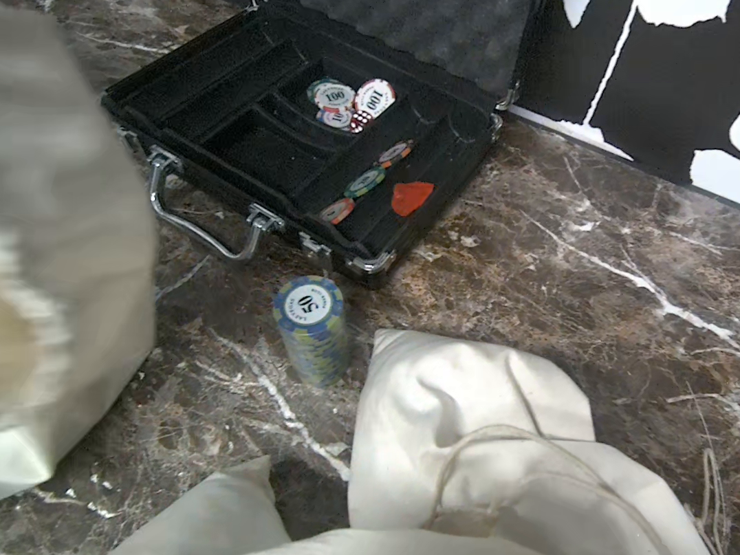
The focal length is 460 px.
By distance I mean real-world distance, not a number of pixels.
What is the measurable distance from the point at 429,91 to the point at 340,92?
0.091 metres

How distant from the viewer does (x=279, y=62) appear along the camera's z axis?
51.7 centimetres

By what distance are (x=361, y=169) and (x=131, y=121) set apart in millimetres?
189

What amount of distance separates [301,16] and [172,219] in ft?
0.803

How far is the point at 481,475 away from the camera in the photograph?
0.619ft

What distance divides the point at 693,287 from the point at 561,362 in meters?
0.144

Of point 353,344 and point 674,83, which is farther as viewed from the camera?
point 674,83

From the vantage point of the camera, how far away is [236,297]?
1.209ft

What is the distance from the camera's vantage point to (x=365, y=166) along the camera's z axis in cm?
43.0

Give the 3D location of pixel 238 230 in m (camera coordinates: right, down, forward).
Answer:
(-0.103, -0.033, 0.408)

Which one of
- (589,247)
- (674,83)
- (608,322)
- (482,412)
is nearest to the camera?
(482,412)

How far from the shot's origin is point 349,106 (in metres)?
0.476

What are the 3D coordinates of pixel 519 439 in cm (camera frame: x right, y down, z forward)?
(6.9, 7.0, 19.8)

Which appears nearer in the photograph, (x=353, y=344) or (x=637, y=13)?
(x=353, y=344)

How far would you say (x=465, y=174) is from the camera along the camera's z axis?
1.317 ft

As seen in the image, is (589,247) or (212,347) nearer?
(212,347)

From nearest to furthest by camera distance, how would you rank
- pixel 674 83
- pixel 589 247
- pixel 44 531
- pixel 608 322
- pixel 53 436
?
pixel 53 436
pixel 44 531
pixel 608 322
pixel 589 247
pixel 674 83

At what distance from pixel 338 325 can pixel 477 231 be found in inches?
6.83

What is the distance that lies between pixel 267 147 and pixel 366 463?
0.306 meters

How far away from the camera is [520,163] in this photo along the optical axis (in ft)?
1.459

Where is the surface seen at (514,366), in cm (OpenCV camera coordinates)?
(7.5, 4.3, 22.5)

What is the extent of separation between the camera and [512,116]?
0.485 m

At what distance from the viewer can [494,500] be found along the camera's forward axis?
0.596 feet
